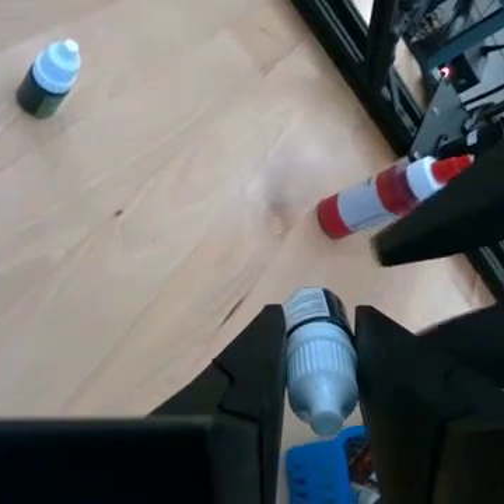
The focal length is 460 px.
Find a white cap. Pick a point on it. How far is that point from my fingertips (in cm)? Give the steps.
Where the fingertips would meet: pixel (324, 326), depth ≈ 10.9 cm
White cap: pixel (55, 67), depth ≈ 20.3 cm
Ahead = object depth − fingertip depth = 20.3 − 10.9 = 9.4 cm
Right of the fingertips ≈ -11.2 cm
Down from the fingertips ≈ -10.0 cm
Distance = √(ahead² + right² + down²) = √(9.4² + (-11.2)² + (-10.0)²) = 17.7 cm
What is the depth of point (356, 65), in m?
0.447
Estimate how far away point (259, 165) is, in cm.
33.3
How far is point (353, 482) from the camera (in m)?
0.248
